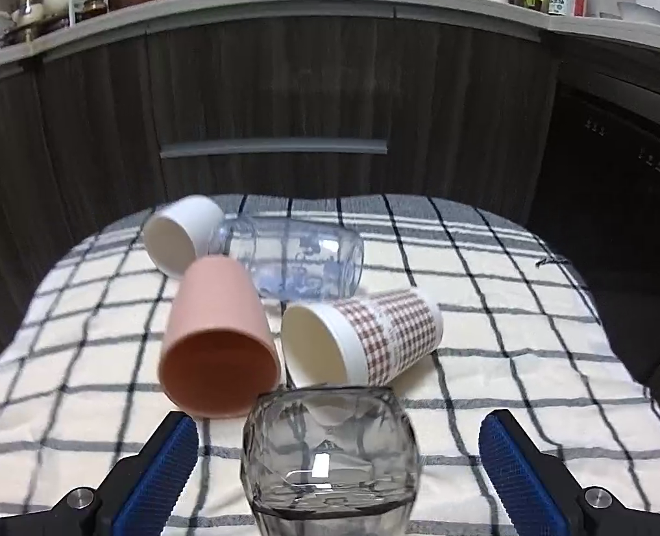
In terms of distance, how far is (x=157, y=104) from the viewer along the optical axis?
892mm

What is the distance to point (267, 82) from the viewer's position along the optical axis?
0.869 metres

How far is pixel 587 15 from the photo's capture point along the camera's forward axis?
2.398ft

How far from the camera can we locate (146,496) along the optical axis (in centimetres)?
7.4

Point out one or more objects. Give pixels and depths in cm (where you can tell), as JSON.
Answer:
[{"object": "smoky grey glass cup", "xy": [330, 478]}, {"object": "clear glass", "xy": [297, 257]}, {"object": "checked cloth", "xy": [495, 316], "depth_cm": 32.4}, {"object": "plaid paper cup", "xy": [365, 345], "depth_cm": 21.7}, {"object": "pink cup", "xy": [219, 345], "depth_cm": 24.4}, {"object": "white cup", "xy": [180, 241], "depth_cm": 34.2}]

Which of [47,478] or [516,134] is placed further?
[516,134]

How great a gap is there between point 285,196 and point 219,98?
12.14 inches

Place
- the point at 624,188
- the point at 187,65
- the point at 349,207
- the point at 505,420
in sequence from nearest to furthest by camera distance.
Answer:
the point at 505,420, the point at 349,207, the point at 624,188, the point at 187,65

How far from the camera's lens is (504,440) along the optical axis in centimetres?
9.2

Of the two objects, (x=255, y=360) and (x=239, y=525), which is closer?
(x=239, y=525)

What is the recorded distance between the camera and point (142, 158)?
97.2 cm

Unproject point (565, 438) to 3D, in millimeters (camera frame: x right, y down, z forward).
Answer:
(158, 110, 216)

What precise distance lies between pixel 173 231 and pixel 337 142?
2.256 feet

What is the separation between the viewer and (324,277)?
0.319 m

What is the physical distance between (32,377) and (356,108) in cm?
85.5

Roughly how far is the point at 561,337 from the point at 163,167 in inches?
39.40

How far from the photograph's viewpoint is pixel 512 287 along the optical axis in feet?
1.180

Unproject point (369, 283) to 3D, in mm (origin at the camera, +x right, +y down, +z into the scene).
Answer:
(36, 14, 364)
